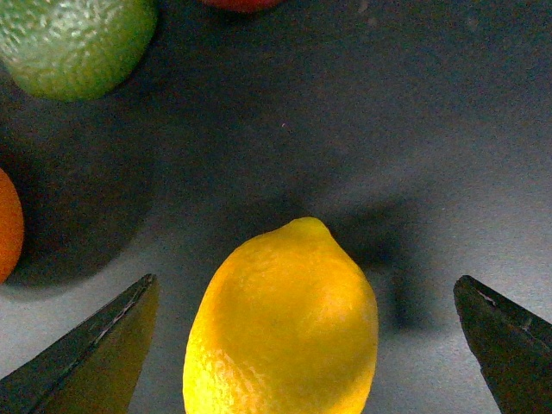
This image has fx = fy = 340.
How much farther forward along the approach axis is the orange at pixel (6, 225) than the fingertips (metres)? Answer in a sentence.
In the gripper's forward direction, the gap from the tips to the orange at pixel (6, 225) measures 0.063 m.
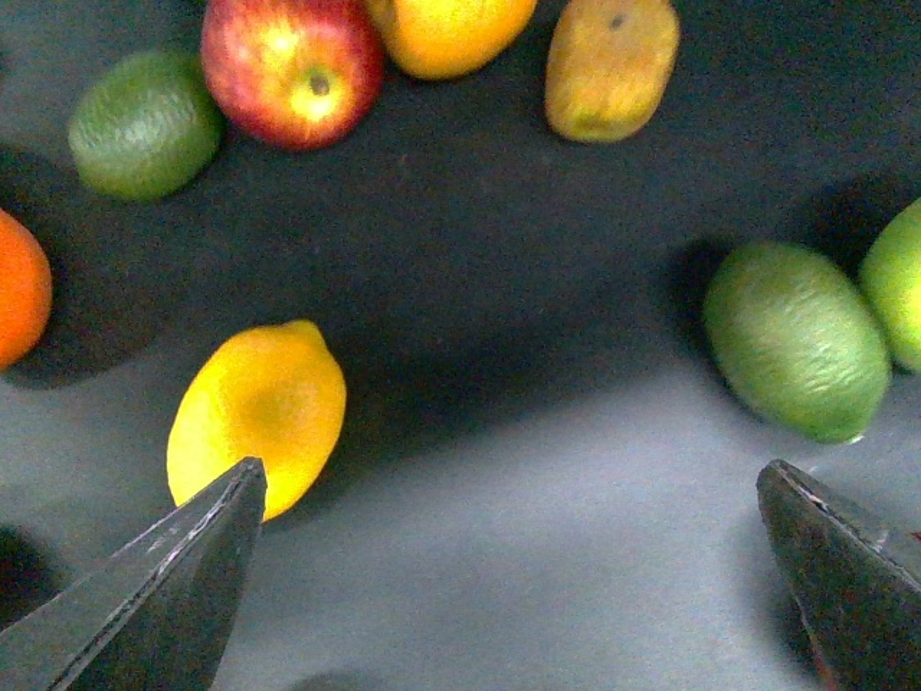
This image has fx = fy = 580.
How much farther forward along the approach axis is the lemon at pixel (261, 415) than the fingertips (metres)? Answer in a sentence.
In the gripper's forward direction, the gap from the tips to the lemon at pixel (261, 415) measures 0.097 m.
